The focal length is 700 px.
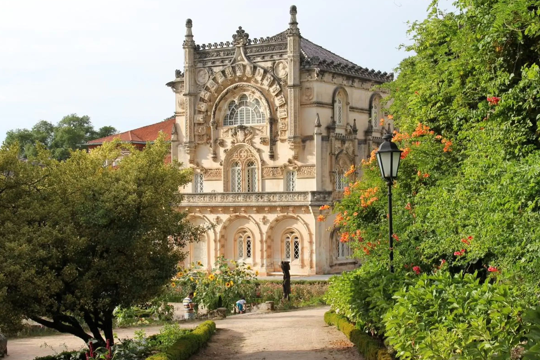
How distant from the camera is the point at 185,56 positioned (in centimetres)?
4242

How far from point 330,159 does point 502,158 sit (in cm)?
2925

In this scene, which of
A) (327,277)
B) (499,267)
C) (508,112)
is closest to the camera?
(499,267)

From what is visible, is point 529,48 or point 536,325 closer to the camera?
point 536,325

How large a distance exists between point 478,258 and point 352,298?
3626 mm

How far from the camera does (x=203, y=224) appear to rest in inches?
1633

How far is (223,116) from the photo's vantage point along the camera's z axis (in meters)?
42.2

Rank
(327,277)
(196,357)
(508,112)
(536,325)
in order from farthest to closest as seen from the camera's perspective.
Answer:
(327,277) > (196,357) > (508,112) > (536,325)

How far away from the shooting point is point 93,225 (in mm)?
14047

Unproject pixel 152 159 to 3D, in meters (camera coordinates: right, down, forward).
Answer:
(-2.58, -0.45, 15.31)

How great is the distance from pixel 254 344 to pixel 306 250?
2311cm

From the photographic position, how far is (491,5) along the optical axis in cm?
1244

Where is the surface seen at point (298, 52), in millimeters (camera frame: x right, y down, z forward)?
(1608, -7249, 39781)

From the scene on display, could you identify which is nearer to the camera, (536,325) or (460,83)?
(536,325)

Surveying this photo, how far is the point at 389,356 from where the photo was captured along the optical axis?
1138 cm

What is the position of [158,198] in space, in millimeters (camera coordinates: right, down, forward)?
(-2377, 397, 14916)

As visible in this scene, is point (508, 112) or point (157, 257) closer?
point (508, 112)

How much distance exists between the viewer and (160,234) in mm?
14949

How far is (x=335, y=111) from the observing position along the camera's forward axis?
4106cm

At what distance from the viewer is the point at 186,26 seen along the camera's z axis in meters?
42.5

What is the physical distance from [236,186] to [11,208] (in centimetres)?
2846

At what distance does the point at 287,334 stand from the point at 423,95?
22.3 ft

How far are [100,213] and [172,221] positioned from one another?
1808 mm
